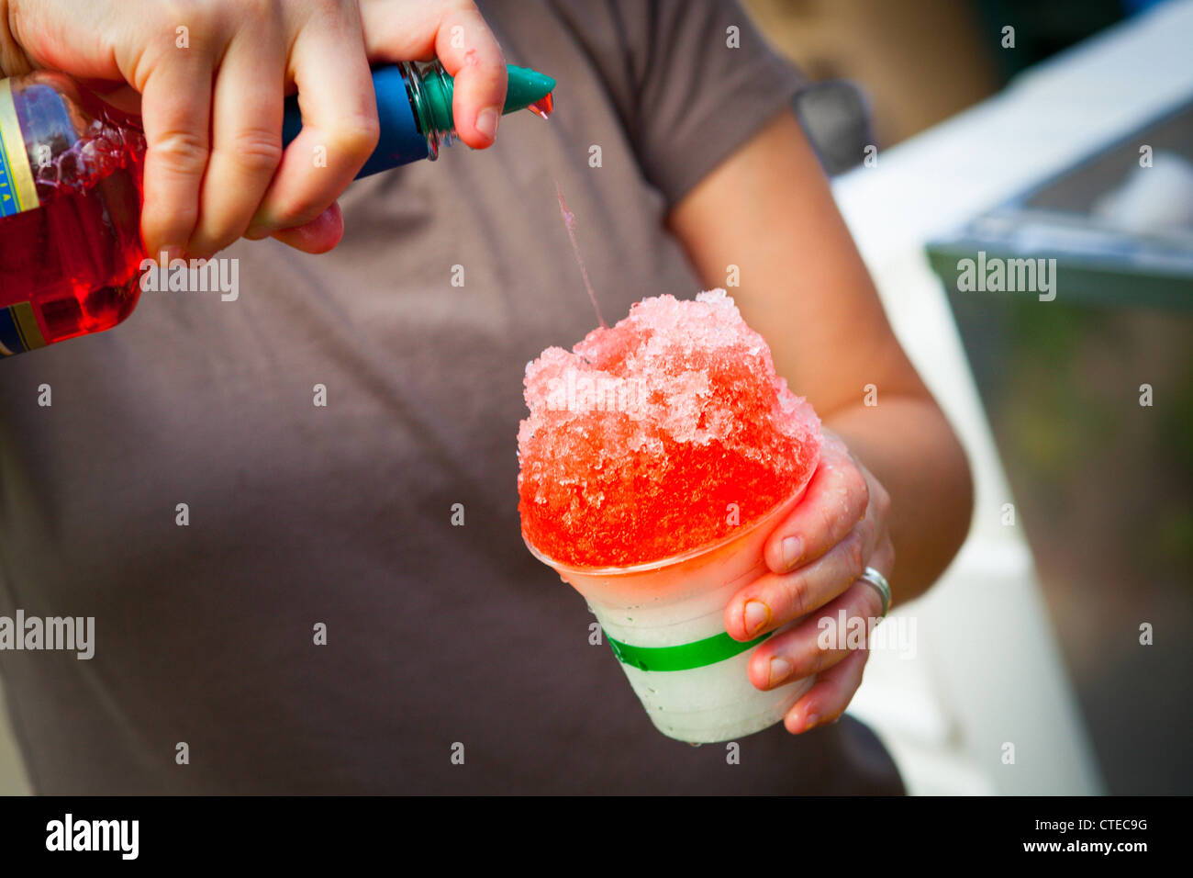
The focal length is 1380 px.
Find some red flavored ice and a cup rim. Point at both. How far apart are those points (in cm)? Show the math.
Red flavored ice: at (659, 435), depth ≈ 44.9 cm
Cup rim: at (674, 558), depth ≈ 44.6 cm
Gap across the image ≈ 4.0 cm
Depth gap = 44.9 − 44.6 = 0.3 cm
Straight-line distance = √(gap across the image² + depth gap²) = √(4.0² + 0.3²) = 4.0 cm
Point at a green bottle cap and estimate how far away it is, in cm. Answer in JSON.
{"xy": [514, 94], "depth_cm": 43.6}
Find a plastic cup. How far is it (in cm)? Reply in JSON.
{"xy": [688, 634], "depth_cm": 47.1}
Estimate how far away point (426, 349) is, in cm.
59.6
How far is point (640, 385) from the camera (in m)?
0.455
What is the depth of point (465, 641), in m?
0.604
